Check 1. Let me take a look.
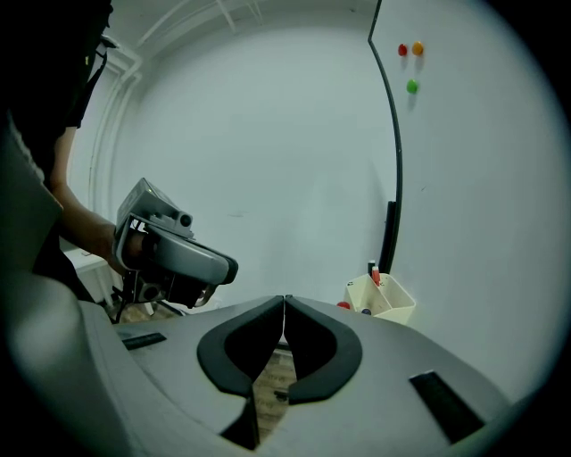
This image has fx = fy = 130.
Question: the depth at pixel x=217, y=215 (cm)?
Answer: Approx. 75.4 cm.

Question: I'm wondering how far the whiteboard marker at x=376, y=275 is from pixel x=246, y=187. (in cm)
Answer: Approx. 69.5 cm.

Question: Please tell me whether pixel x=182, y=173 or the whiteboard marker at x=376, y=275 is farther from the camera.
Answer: Pixel x=182, y=173.

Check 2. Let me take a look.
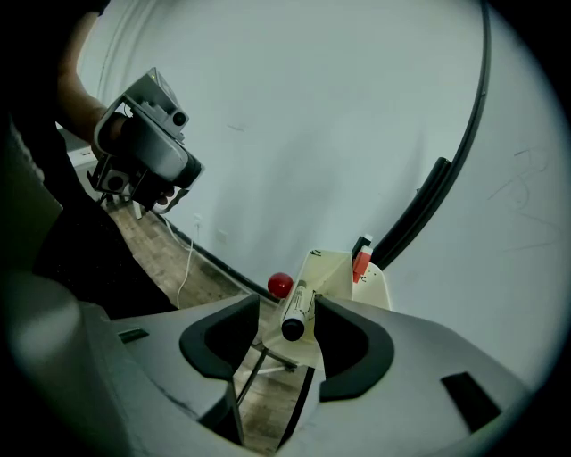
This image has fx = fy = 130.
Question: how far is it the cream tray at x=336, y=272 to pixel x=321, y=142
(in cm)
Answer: Approx. 48.8 cm.

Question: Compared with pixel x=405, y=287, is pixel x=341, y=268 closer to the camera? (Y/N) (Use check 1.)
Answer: N.

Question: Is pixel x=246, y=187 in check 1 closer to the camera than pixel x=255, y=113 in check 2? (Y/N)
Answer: N.

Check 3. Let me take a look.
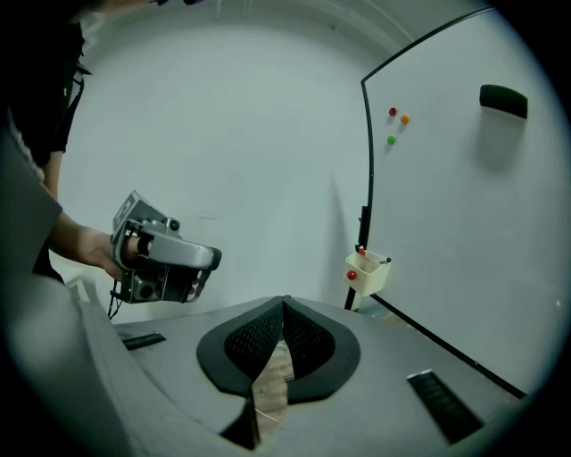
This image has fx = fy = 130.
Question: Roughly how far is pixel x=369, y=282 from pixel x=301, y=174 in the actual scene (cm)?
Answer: Approx. 65.6 cm.

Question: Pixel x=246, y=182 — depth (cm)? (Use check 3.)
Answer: Approx. 67.4 cm.

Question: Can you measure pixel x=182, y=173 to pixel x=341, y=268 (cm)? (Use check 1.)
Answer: Approx. 118.7 cm.

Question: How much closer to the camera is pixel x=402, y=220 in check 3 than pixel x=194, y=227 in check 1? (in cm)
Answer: 47.6 cm.

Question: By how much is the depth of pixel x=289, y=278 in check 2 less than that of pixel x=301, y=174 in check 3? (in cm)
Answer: 61.0 cm.

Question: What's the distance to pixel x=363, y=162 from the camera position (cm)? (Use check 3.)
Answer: Approx. 90.4 cm.

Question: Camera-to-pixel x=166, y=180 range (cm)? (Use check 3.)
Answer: Approx. 53.4 cm.

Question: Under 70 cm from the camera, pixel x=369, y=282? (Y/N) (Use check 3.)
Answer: Y.

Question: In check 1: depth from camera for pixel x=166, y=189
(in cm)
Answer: Approx. 80.3 cm.

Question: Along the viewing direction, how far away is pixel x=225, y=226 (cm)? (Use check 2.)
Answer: Approx. 77.1 cm.

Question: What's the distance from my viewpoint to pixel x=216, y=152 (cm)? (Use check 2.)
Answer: Approx. 59.4 cm.

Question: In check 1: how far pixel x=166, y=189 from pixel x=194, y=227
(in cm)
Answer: Approx. 41.4 cm.

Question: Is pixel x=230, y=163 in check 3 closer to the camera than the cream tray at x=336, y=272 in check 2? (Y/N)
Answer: N.

